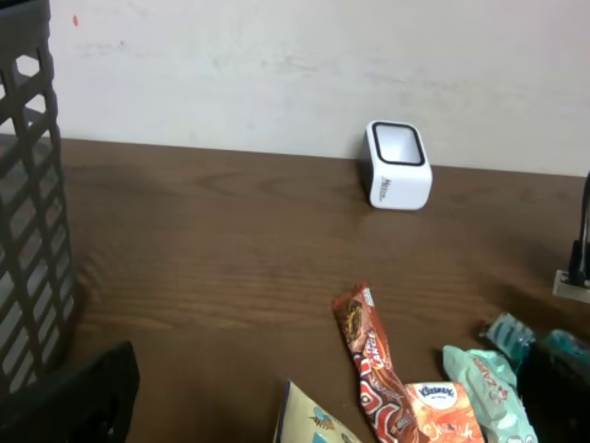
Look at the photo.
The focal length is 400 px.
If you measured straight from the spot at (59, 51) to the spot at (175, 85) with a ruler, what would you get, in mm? 147 millimeters
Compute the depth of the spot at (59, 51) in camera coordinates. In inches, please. 21.5 inches
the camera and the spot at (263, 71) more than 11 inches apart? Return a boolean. True
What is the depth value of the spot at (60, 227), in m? 0.291 meters
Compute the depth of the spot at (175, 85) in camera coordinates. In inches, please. 22.9 inches
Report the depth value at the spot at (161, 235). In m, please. 0.467 meters
